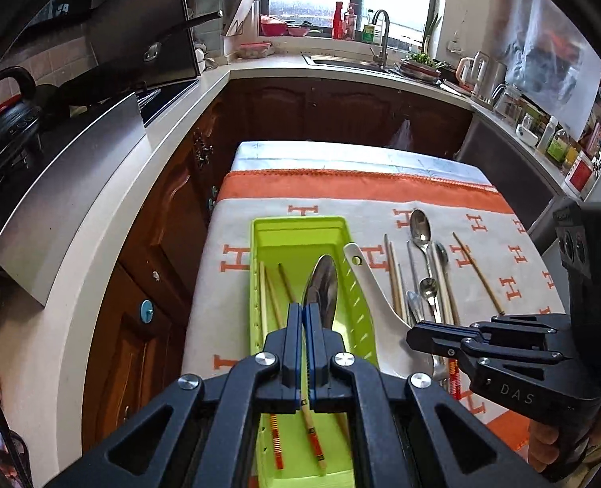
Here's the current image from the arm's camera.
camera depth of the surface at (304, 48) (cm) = 106.1
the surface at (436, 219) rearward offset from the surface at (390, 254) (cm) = 6.2
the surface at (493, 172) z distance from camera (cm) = 77.4
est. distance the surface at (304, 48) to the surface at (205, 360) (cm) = 149.2
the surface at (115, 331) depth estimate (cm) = 23.3
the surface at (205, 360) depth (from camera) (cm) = 22.7
